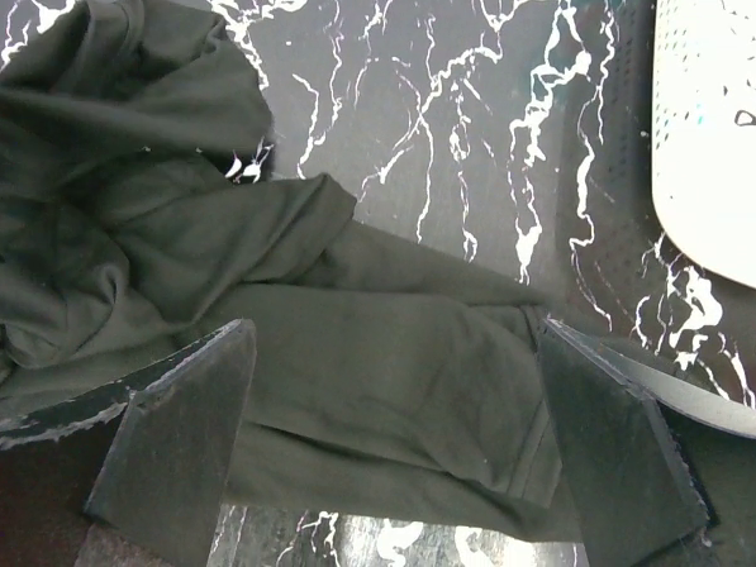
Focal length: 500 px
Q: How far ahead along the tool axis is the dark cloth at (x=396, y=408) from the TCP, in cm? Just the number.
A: 2.8
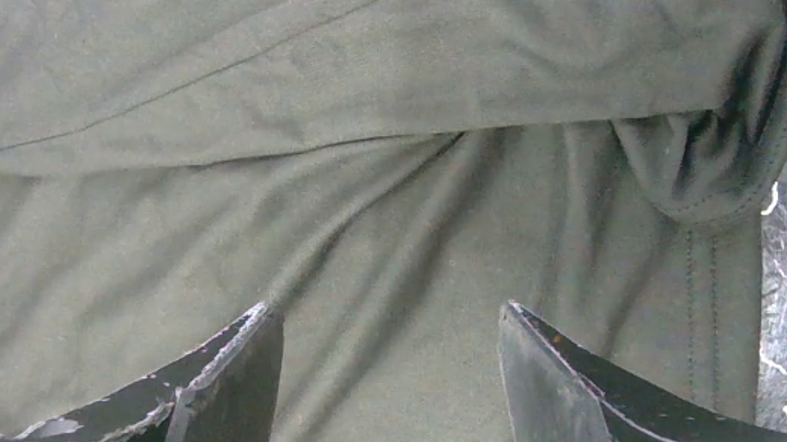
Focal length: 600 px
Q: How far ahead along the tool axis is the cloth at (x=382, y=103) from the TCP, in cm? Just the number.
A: 9.6
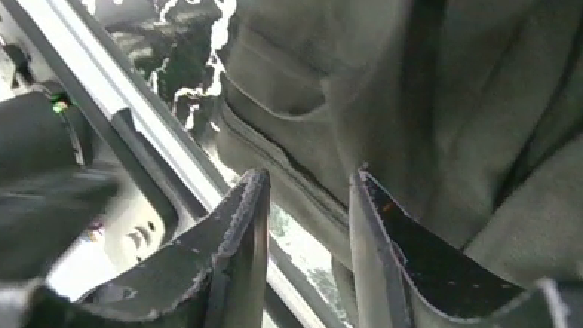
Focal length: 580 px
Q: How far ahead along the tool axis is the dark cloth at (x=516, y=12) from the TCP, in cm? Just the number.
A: 2.3
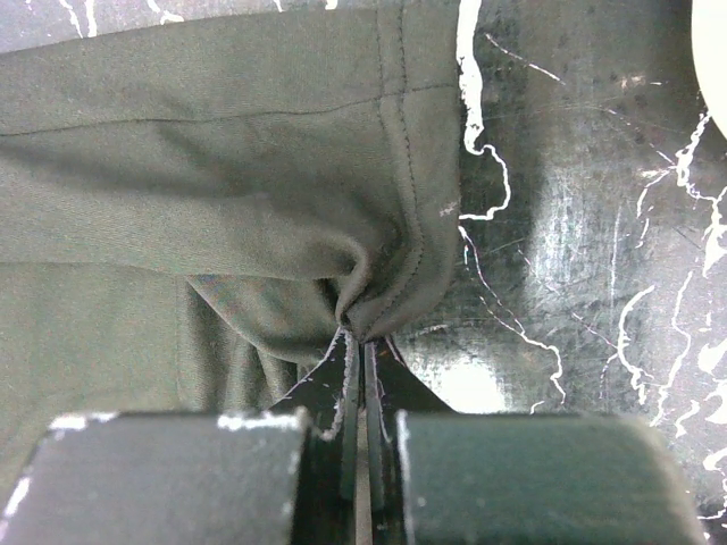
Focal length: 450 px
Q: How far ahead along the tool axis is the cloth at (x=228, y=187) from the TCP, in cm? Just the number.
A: 3.0
